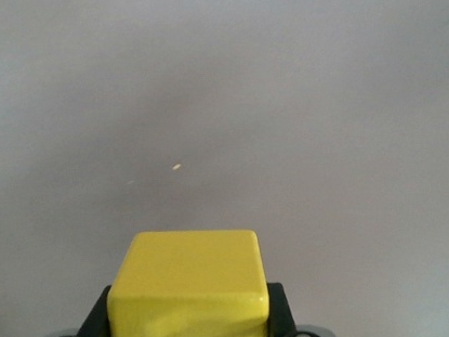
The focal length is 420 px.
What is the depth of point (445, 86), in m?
0.358
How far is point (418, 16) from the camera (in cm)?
33.8
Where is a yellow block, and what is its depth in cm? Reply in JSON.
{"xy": [188, 298], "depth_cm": 12.9}
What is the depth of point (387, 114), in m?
0.365
